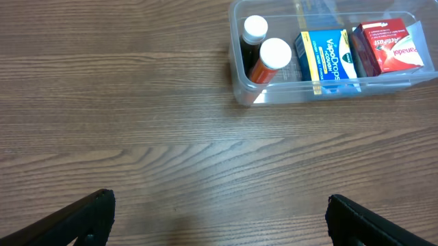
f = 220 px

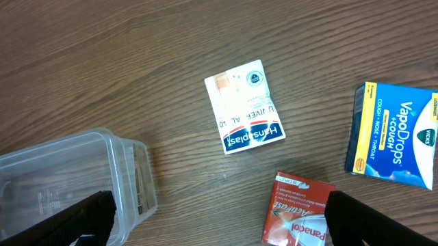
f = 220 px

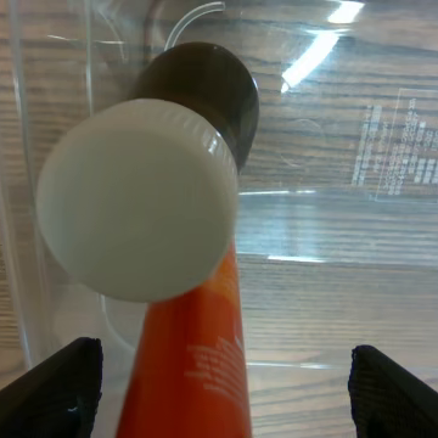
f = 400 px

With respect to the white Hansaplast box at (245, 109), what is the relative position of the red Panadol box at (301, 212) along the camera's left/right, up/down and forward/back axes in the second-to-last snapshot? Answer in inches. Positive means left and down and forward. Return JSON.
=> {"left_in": -2.5, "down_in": 4.8, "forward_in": -0.9}
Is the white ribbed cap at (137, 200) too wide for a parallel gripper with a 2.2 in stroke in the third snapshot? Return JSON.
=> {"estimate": false}
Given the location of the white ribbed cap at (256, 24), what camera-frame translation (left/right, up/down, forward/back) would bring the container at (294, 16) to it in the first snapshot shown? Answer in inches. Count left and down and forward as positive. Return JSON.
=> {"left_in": 2.7, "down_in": 1.6, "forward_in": -2.5}
